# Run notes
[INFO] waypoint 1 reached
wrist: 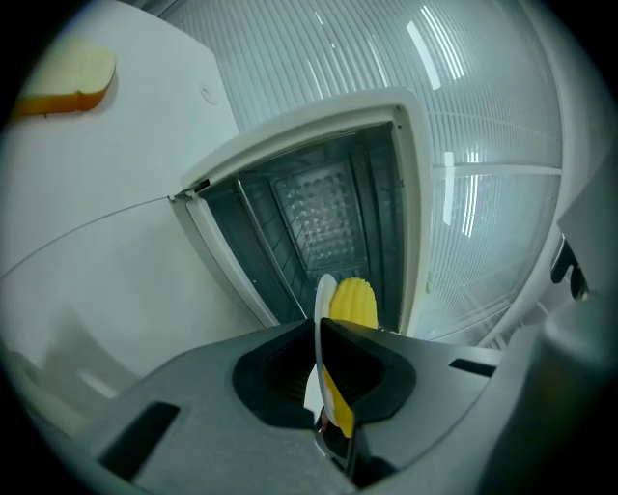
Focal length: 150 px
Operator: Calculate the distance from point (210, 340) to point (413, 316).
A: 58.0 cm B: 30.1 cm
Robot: B: 30.1 cm
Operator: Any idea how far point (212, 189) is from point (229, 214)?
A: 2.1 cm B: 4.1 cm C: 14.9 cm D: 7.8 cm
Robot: B: 4.1 cm
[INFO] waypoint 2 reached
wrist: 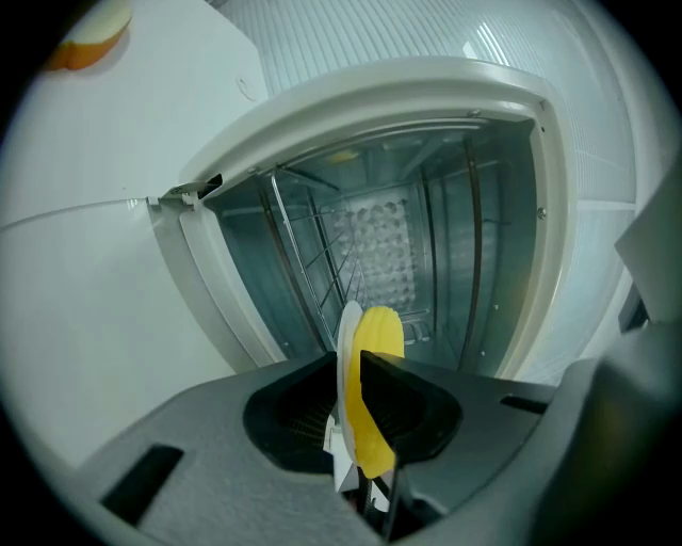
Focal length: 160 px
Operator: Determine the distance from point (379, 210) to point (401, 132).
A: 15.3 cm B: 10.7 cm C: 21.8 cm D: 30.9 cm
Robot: C: 21.8 cm
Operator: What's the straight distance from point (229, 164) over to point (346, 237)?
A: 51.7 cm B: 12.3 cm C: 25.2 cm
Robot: C: 25.2 cm
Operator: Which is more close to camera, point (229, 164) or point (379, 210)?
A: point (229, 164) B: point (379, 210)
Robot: A: point (229, 164)
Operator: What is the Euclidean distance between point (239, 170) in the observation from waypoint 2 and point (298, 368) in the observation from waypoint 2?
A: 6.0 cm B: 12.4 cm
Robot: B: 12.4 cm
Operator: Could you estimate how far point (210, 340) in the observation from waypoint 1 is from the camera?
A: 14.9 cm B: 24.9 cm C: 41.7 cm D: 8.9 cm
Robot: A: 14.9 cm
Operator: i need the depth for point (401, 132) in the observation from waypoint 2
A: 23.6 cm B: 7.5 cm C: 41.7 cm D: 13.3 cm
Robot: B: 7.5 cm
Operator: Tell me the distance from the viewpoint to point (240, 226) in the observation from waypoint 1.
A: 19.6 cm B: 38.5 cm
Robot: A: 19.6 cm
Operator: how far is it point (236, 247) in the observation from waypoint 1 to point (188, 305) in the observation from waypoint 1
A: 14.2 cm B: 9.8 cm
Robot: B: 9.8 cm
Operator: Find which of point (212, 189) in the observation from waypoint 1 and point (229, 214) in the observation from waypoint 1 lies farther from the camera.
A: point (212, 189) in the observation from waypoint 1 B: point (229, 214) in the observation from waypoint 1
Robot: B: point (229, 214) in the observation from waypoint 1
